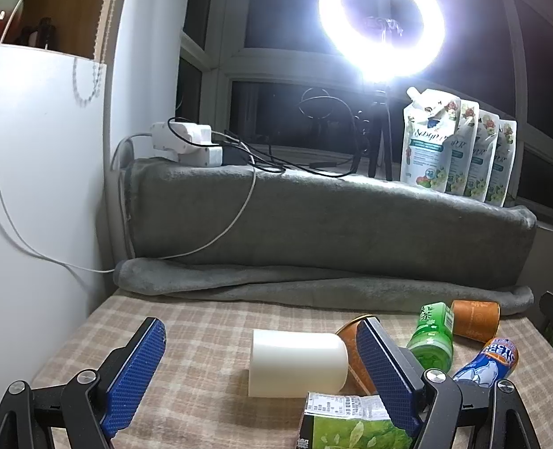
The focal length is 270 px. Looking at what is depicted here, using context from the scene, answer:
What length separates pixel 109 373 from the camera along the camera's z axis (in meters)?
0.07

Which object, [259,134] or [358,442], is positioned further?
[259,134]

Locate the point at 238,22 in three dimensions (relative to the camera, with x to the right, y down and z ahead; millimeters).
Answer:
(-148, -871, 931)

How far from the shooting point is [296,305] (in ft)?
1.38

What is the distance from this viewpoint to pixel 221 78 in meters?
1.02

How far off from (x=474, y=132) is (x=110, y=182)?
0.74 meters

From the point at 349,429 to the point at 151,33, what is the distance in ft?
2.36

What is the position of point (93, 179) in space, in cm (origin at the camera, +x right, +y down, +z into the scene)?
(-30.7, -8.2, 38.6)

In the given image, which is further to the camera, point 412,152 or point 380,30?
point 412,152

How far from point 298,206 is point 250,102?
0.88 m

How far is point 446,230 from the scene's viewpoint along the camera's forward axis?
41.5 cm

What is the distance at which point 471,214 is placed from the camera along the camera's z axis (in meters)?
0.40

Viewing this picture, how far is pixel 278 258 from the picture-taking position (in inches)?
17.55

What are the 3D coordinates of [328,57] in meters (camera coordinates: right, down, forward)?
(0.226, -0.712, 0.992)

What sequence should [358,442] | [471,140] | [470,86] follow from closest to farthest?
[358,442]
[471,140]
[470,86]

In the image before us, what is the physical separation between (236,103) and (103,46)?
833 mm

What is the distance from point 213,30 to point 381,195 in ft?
3.34

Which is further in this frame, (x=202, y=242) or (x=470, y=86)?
(x=470, y=86)

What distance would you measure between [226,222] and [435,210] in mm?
349

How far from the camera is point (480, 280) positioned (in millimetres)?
439

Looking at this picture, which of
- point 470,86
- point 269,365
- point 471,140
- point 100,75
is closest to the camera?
point 269,365

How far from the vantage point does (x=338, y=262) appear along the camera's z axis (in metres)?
0.44

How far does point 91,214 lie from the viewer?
1.275 ft
